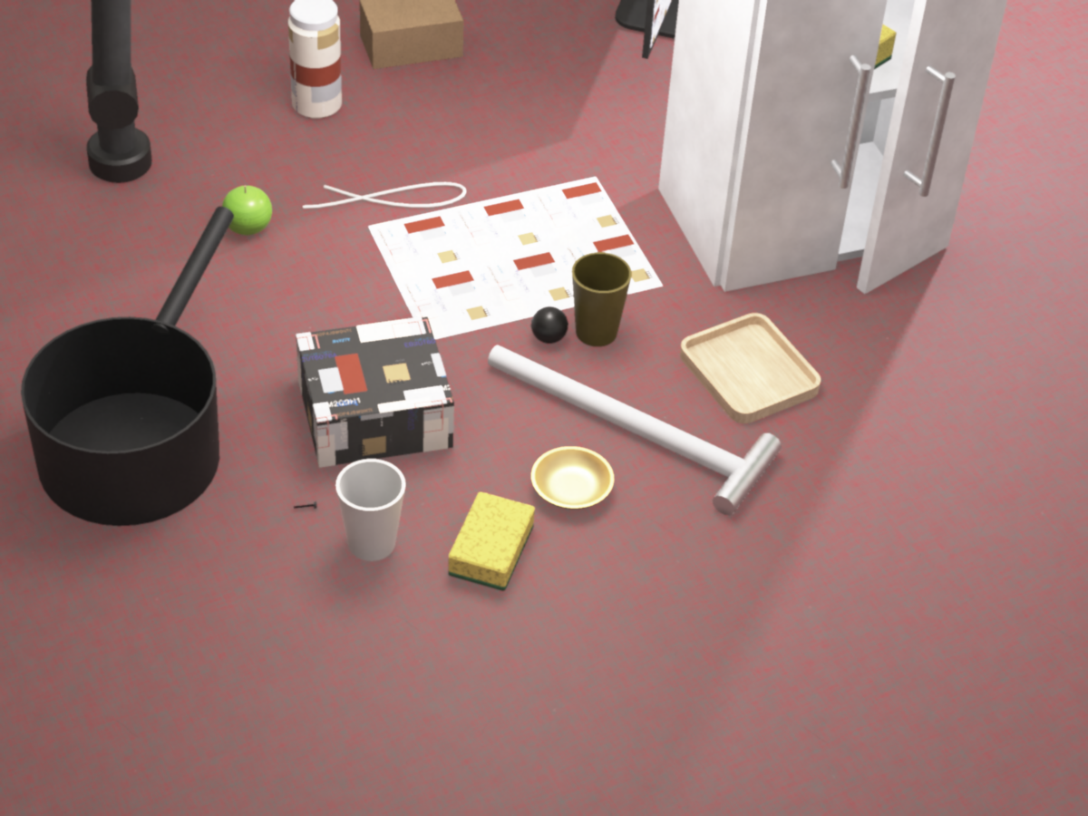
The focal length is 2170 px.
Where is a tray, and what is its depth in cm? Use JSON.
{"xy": [750, 368], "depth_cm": 246.9}
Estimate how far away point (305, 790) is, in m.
2.05
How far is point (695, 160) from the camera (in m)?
2.54
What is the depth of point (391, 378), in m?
2.33
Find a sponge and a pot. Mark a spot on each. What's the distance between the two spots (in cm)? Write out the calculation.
Sponge: at (490, 541), depth ≈ 223.3 cm
Pot: at (128, 409), depth ≈ 237.8 cm
Gap in the image plane ≈ 42.4 cm
Depth gap = 237.8 - 223.3 = 14.5 cm
Total distance = √(gap in the image plane² + depth gap²) = √(42.4² + 14.5²) = 44.8 cm
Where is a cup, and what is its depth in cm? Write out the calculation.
Position in the image: (371, 507)
Edge pixels: (370, 459), (370, 560)
Apparent span = 560 - 459 = 101 px
True span ≈ 10.6 cm
Distance from the camera = focal length · true span / apparent span = 2170 · 10.6 / 101 = 227.7 cm
